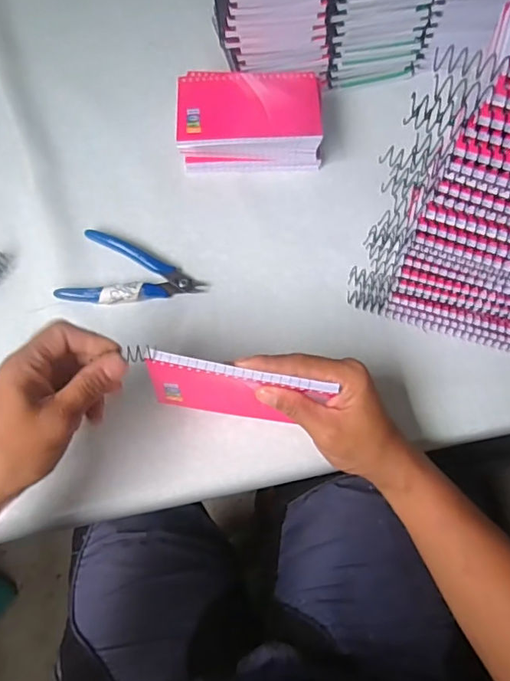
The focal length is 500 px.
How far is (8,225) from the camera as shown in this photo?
18.19 inches

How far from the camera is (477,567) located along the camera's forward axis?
0.32 meters

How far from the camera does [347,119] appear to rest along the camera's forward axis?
0.51 m

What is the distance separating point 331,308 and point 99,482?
23.6 centimetres

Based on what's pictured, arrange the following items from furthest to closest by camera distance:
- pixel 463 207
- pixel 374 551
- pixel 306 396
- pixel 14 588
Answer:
pixel 14 588 → pixel 374 551 → pixel 306 396 → pixel 463 207

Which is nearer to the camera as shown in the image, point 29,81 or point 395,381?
point 395,381

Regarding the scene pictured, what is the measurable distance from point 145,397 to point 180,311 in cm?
8.2

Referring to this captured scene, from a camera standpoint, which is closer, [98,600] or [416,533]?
[416,533]

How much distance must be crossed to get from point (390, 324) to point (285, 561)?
0.26 m

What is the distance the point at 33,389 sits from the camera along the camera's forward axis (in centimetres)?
30.0

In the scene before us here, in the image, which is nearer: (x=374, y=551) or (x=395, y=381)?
(x=395, y=381)

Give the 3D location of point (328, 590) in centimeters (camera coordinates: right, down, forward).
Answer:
(6.7, 23.2, 47.6)

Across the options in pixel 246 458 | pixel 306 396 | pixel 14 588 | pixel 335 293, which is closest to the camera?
pixel 306 396

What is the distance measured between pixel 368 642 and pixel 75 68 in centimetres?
63.3

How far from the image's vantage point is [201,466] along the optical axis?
0.39 m

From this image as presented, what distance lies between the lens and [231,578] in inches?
20.09

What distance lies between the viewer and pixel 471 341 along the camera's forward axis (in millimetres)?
425

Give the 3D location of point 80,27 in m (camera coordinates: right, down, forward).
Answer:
(-0.198, -0.355, 0.554)

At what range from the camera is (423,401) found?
0.41 m

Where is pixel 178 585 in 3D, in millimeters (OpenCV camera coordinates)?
(-74, 235, 487)

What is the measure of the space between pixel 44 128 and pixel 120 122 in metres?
0.08

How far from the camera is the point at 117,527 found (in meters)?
0.54

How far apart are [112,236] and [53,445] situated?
0.22 m
